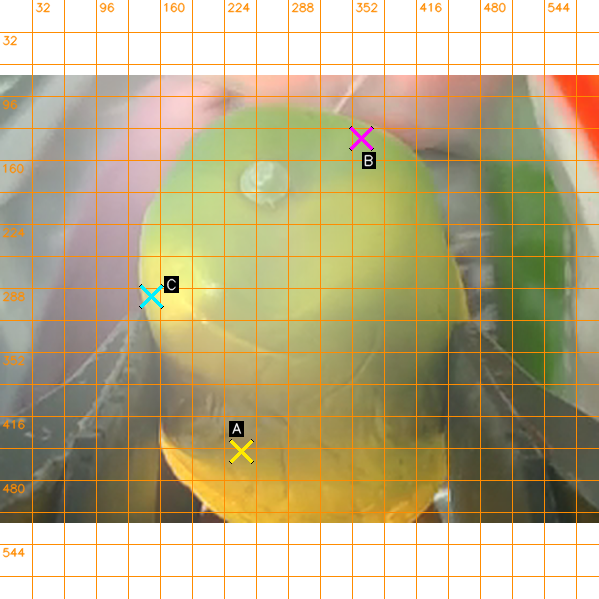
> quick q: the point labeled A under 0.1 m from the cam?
no
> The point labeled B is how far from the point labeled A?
0.053 m
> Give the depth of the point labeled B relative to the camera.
0.131 m
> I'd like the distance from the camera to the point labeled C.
0.127 m
